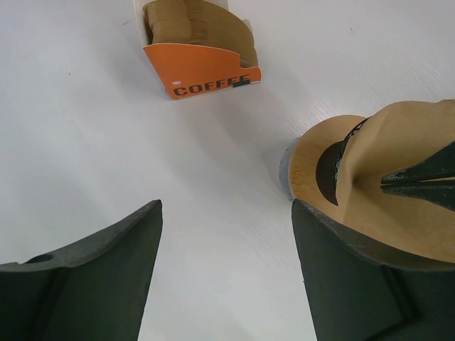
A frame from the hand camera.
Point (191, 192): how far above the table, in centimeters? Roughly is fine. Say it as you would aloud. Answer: Zero centimetres.
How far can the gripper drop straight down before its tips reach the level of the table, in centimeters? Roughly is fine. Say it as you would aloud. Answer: Twenty-four centimetres.
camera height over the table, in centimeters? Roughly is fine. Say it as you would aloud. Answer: Thirty-nine centimetres.
